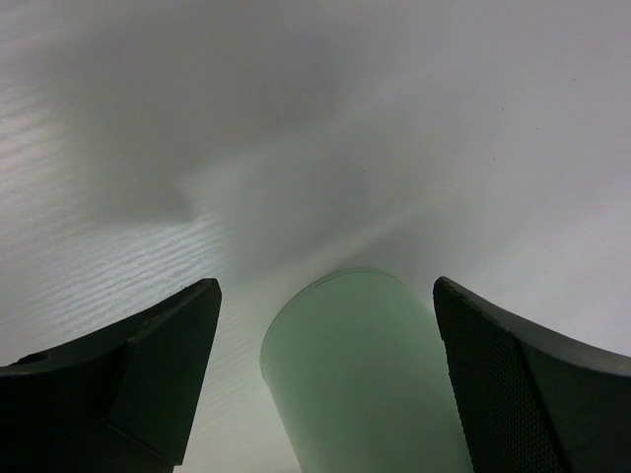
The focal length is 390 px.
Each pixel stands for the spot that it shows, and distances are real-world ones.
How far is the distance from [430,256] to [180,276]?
5.84 inches

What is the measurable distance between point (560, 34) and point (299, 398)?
232 mm

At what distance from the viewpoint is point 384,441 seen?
13.2 cm

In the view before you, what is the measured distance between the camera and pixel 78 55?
0.418ft

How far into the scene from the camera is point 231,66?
0.15m

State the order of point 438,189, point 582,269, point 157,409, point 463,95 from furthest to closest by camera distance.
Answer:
point 582,269 → point 438,189 → point 463,95 → point 157,409

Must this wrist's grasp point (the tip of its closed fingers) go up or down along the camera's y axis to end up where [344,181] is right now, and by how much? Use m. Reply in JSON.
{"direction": "up", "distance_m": 0.047}

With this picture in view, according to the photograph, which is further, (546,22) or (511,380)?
(546,22)

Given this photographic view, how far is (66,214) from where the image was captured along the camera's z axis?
14.7 cm

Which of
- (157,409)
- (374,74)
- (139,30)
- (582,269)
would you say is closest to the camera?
(157,409)

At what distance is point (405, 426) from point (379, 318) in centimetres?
5.7

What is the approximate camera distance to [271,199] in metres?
0.18

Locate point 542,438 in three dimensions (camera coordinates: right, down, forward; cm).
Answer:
(4.2, 3.8, 7.2)

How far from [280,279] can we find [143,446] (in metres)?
0.12

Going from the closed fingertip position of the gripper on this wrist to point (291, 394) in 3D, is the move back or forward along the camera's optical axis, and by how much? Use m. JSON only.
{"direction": "forward", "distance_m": 0.027}

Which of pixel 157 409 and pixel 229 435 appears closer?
pixel 157 409

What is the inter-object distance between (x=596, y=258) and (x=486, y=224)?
0.16 m

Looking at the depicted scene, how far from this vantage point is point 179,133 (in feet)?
0.49

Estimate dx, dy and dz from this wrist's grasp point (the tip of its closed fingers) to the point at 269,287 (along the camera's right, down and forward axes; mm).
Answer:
(-28, 7, 53)

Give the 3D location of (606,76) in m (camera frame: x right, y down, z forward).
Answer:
(0.177, -0.100, 0.236)

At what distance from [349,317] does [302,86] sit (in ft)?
0.35

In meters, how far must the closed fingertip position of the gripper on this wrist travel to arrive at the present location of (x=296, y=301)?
0.06

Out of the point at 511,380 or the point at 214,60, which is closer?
the point at 511,380

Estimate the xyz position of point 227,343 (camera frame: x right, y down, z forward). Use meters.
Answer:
(-0.050, 0.057, 0.208)

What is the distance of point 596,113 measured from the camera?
0.25 metres

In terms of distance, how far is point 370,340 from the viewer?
17.2 centimetres

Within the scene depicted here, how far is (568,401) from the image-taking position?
6.3 cm
